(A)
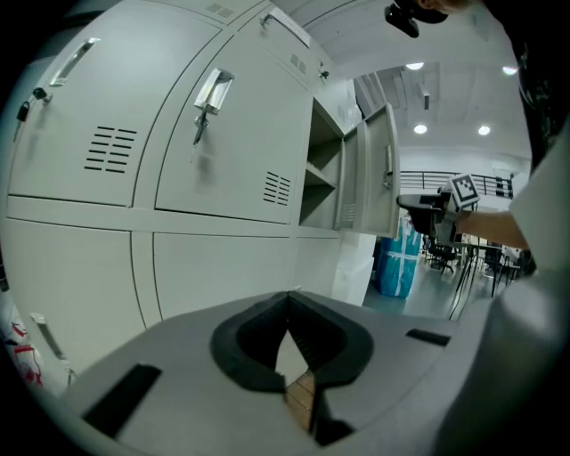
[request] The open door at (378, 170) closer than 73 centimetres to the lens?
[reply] Yep.
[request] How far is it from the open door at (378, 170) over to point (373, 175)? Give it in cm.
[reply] About 2.4 centimetres.
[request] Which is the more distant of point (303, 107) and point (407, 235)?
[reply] Point (407, 235) is the farther one.
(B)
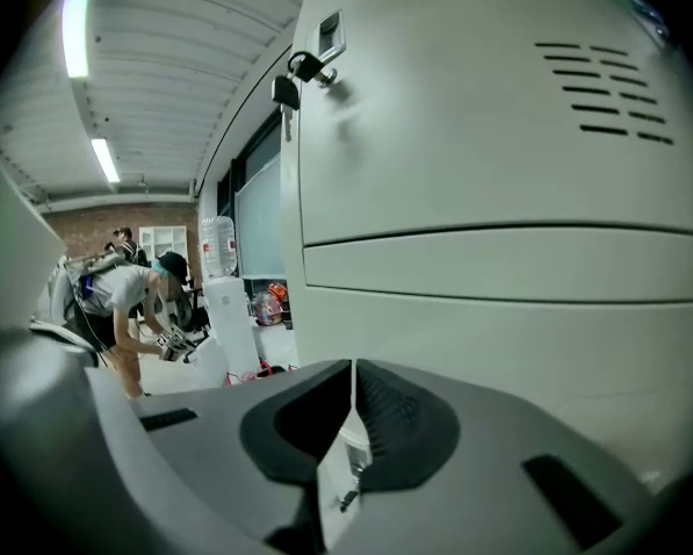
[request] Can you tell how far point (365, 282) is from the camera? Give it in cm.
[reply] 10.0 centimetres.
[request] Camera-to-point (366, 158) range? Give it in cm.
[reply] It's 8.6 centimetres away.
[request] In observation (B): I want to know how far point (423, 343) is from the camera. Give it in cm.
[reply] That's 8.2 centimetres.
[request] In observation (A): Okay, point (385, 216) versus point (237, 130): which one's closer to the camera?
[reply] Pretty sure it's point (237, 130).
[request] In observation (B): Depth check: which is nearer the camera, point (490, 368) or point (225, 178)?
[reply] Point (490, 368) is nearer the lens.
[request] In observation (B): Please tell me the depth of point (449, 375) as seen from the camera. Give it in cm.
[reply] Close to 8.0 centimetres.
